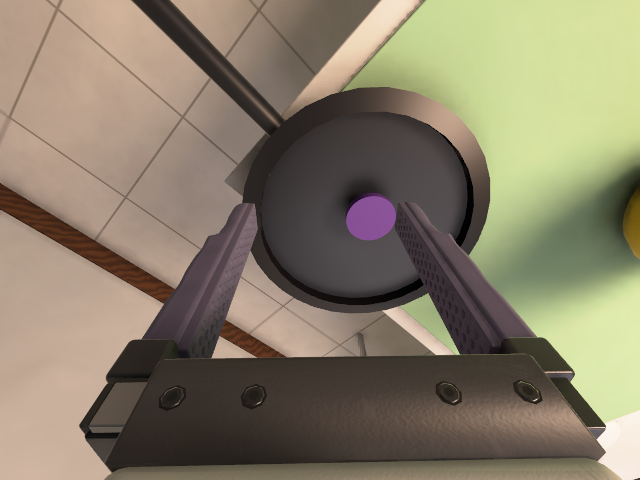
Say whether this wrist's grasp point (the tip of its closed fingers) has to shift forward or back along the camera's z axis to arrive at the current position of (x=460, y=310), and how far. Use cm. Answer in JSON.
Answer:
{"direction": "back", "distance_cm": 7.5}

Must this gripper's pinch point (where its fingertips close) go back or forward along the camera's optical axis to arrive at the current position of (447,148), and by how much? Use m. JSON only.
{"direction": "forward", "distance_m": 0.133}

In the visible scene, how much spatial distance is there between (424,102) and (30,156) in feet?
4.685

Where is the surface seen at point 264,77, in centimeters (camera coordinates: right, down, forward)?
(-18.4, -53.8, 95.4)

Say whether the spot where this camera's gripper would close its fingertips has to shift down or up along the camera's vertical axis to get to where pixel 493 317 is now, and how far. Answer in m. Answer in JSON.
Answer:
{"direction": "down", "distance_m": 0.037}

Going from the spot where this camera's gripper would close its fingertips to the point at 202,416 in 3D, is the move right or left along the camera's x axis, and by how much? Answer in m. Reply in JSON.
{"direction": "left", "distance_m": 0.025}

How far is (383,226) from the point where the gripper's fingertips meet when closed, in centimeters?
16.5

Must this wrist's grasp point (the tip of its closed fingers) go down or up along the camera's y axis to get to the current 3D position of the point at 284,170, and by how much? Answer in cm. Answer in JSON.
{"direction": "up", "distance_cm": 6.0}

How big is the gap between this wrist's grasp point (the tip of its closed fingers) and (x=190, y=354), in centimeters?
10.8

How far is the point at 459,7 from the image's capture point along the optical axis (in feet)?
0.912

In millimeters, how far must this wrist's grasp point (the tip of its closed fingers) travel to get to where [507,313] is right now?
103

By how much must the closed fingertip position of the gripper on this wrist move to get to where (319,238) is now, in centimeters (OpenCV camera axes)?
(-0.4, 1.2, 18.7)

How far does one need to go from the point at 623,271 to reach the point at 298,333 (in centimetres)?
134.7

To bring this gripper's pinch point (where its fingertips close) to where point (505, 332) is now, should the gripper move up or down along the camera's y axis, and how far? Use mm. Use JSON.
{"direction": "down", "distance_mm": 40}

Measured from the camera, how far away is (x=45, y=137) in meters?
1.035

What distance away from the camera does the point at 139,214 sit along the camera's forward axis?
1.194m

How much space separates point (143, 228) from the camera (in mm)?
1227

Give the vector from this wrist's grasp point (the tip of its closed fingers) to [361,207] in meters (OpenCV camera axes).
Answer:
(0.040, -0.020, 0.138)

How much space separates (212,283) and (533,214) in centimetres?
44.2

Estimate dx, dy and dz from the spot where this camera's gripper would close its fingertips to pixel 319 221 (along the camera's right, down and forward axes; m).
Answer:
(-0.004, -0.008, 0.176)
